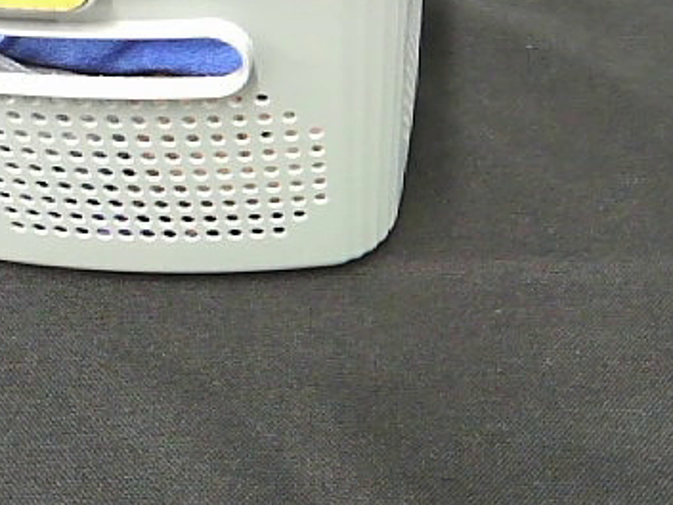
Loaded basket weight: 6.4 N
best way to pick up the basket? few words Grip the handle slot, keep it level
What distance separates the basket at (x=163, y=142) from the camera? Depth: 0.412 m.
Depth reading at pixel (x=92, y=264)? Depth: 0.476 m.
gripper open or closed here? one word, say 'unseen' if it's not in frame Unseen
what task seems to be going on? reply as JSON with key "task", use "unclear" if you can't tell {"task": "unclear"}
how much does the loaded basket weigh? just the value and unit 6.4 N
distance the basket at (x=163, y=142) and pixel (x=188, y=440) About 0.130 m.
